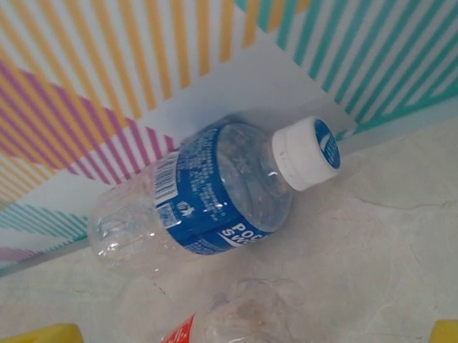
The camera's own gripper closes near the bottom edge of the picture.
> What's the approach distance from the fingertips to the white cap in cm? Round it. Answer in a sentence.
The white cap is 8 cm ahead.
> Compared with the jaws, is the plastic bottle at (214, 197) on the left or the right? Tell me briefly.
Going by the photo, left.
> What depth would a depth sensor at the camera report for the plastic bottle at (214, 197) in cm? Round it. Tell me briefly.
Looks like 16 cm.
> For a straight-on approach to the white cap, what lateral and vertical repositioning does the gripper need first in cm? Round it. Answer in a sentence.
The offset is 2 cm right and 3 cm up.
